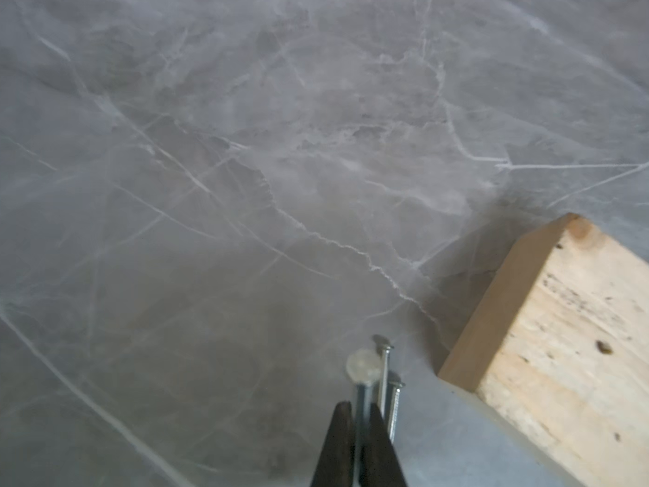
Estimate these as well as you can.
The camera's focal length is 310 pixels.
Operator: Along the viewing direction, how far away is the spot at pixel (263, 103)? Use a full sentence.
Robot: The picture puts the spot at pixel (263, 103) at a depth of 17.4 cm.
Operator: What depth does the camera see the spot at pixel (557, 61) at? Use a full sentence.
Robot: From the viewpoint of this photo, the spot at pixel (557, 61) is 17.9 cm away.
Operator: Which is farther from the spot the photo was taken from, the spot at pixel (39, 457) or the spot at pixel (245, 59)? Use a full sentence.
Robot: Checking the spot at pixel (39, 457) against the spot at pixel (245, 59), the farther from the camera turns out to be the spot at pixel (245, 59).
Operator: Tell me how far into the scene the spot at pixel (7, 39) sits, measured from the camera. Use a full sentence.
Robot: As far as I can tell, the spot at pixel (7, 39) is 18.5 cm from the camera.
